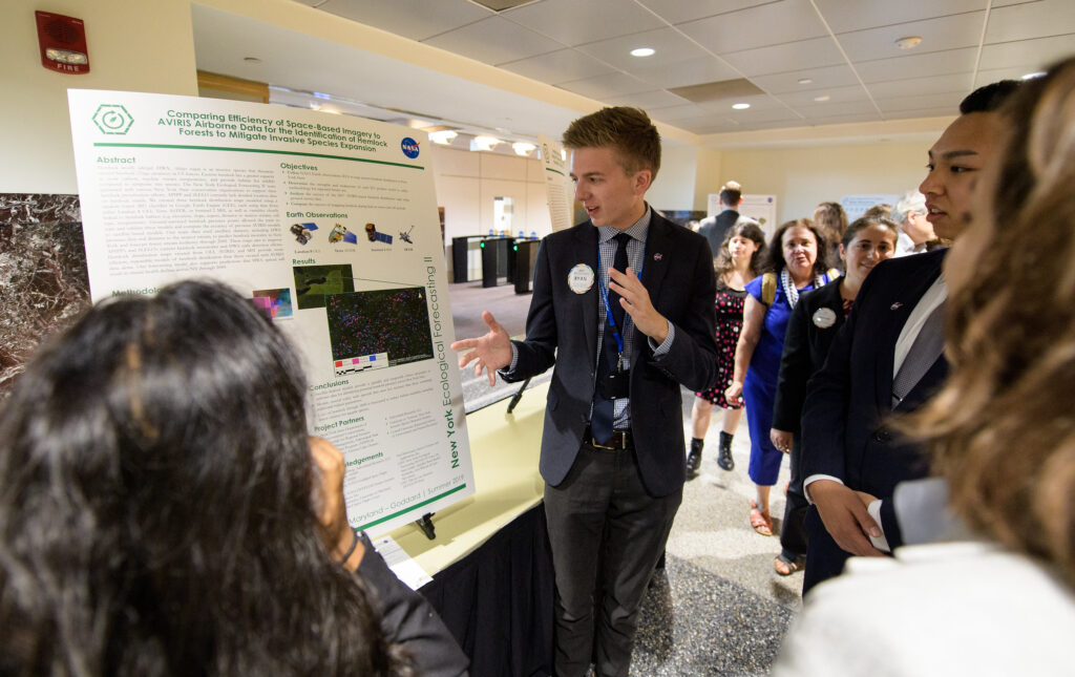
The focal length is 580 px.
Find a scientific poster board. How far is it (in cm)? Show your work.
Location: (295, 265)
Opposite edges: (91, 90), (472, 490)
Apparent size = √((472 - 91)² + (490 - 90)²) = 552 px
Actual size ≈ 122.6 cm
Depth = focal length · actual size / apparent size = 580 · 122.6 / 552 = 128.8 cm
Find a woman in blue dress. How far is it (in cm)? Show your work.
Location: (767, 347)
Opposite edges: (755, 530), (794, 220)
Apparent size = √((794 - 755)² + (530 - 220)²) = 312 px
Actual size ≈ 136.1 cm
Depth = focal length · actual size / apparent size = 580 · 136.1 / 312 = 253.0 cm
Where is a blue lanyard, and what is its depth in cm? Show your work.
Location: (610, 307)
Opposite edges: (619, 354), (625, 245)
Apparent size = √((625 - 619)² + (354 - 245)²) = 109 px
Actual size ≈ 27.6 cm
Depth = focal length · actual size / apparent size = 580 · 27.6 / 109 = 146.9 cm
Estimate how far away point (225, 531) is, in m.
0.604
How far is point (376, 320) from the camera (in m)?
1.358
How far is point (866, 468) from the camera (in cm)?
120.0
